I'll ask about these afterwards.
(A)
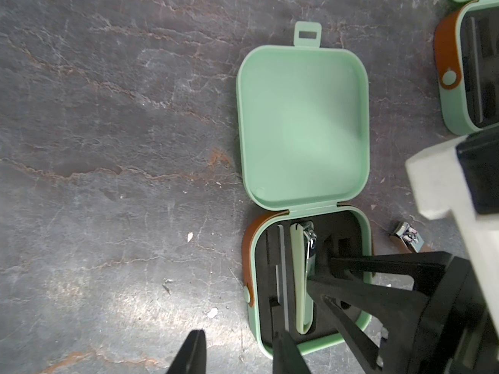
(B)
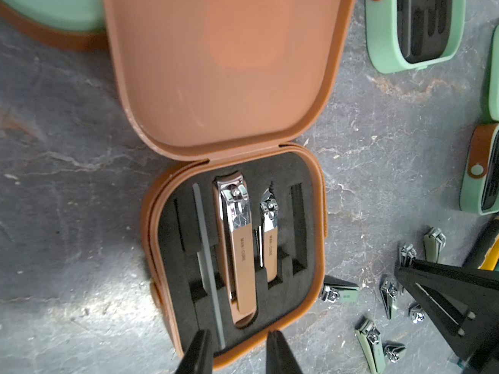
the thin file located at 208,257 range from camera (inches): 5
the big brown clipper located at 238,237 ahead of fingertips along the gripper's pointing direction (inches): 2
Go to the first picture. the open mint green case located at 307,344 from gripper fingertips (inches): 6
